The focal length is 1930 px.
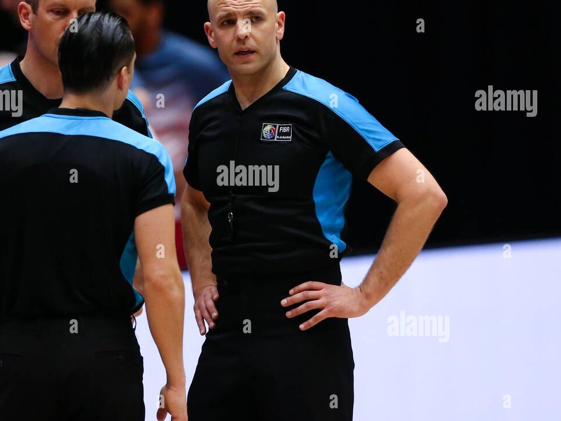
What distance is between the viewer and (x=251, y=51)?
19.3 ft

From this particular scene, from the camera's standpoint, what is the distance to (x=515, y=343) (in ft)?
28.9

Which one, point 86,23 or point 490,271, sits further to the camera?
point 490,271

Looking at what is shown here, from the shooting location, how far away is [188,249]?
21.4 ft

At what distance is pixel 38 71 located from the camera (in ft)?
19.7

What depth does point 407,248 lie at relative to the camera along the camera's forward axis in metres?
5.86

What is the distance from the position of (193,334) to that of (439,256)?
3.79 feet

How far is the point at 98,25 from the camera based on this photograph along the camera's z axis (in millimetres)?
5116

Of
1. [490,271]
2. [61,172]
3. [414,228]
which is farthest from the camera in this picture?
[490,271]

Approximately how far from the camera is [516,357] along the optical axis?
8.78 meters

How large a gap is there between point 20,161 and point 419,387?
3976 millimetres

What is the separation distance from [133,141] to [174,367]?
2.07 ft

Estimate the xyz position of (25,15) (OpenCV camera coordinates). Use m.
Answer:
(-0.79, -0.61, 5.99)

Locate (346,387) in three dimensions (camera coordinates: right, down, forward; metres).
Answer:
(0.20, 0.54, 5.94)

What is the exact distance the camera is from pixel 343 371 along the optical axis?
5.94 metres

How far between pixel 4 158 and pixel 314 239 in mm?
1235

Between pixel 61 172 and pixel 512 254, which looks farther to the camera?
pixel 512 254

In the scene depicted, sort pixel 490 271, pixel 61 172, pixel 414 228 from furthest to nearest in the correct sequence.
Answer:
1. pixel 490 271
2. pixel 414 228
3. pixel 61 172

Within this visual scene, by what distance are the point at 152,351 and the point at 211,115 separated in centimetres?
231

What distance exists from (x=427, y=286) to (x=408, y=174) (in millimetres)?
2925

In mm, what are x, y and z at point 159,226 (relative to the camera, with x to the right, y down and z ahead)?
(-313, 41, 4984)

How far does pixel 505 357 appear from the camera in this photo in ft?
28.8

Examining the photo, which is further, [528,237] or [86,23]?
[528,237]
